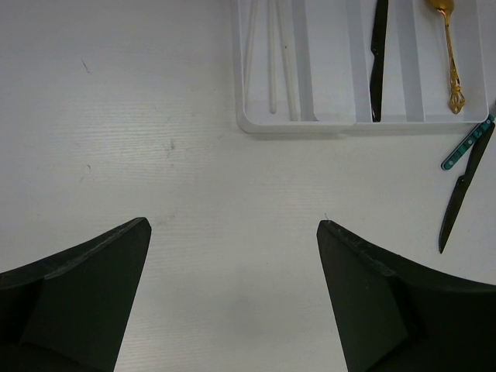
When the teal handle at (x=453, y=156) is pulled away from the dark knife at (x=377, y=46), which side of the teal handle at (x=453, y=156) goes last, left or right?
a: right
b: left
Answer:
b
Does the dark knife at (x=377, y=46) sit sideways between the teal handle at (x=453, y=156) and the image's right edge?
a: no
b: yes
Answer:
a
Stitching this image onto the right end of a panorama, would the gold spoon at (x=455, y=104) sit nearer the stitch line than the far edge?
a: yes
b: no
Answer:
b
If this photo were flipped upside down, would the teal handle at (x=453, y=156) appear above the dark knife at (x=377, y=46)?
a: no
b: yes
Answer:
b
